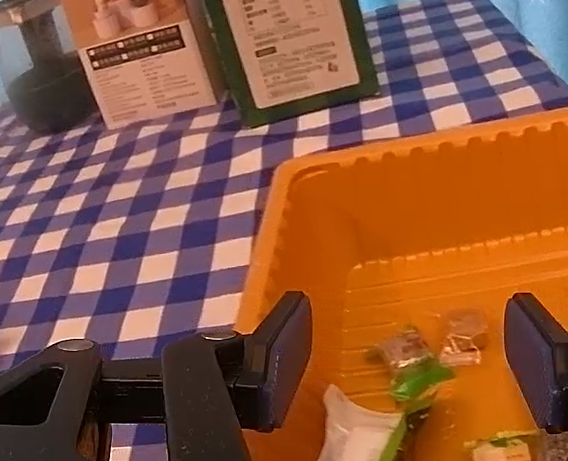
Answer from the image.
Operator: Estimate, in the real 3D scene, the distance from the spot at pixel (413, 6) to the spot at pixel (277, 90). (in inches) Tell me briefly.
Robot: roughly 10.8 inches
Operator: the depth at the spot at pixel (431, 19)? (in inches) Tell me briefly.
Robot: About 26.5 inches from the camera.
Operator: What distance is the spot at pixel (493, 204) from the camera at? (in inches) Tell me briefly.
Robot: Somewhere near 13.9 inches.
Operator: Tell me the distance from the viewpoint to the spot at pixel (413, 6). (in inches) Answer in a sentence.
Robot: It's 28.6 inches away.
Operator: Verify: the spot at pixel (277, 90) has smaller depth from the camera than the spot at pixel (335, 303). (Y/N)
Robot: N
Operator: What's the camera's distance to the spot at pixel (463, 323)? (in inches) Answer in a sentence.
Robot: The depth is 12.0 inches.
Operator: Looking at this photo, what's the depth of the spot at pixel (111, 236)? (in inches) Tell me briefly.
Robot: Roughly 19.4 inches from the viewpoint.
